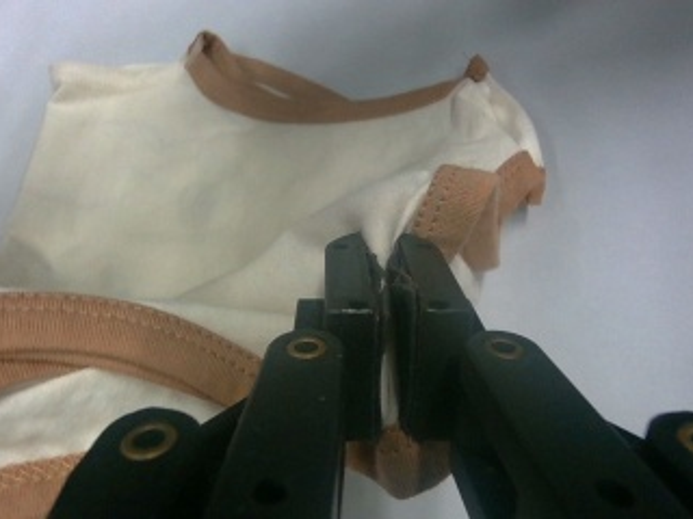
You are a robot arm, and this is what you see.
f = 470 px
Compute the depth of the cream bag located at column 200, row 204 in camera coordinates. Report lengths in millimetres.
202 mm

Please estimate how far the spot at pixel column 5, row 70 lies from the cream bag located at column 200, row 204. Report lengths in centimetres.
19.2 cm

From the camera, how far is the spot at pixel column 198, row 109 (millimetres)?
225 mm

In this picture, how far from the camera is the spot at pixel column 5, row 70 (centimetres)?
28.2 cm

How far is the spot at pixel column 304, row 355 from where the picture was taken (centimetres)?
7.0 cm

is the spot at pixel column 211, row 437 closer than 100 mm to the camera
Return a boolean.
true

